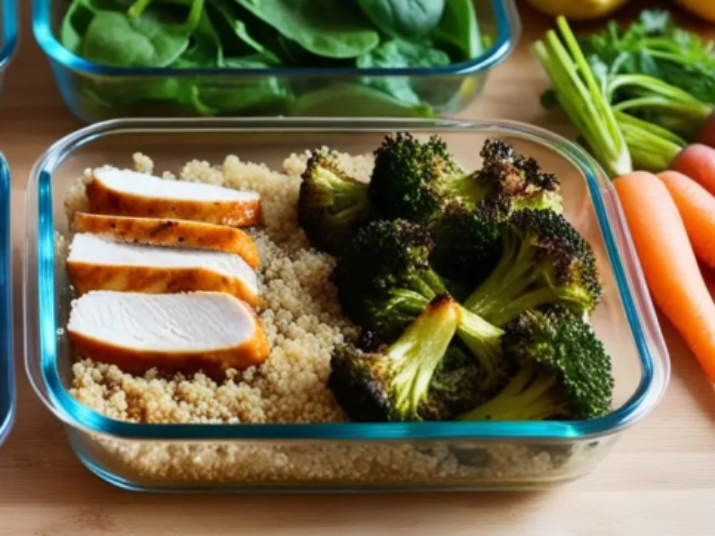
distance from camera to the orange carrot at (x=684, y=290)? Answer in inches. Approximately 29 in
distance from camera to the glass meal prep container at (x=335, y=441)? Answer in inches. Approximately 25 in
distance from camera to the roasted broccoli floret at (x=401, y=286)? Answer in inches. Approximately 27 in
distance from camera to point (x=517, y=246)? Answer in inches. Approximately 27 in
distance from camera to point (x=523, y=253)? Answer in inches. Approximately 27 in
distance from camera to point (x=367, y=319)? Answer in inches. Approximately 27 in
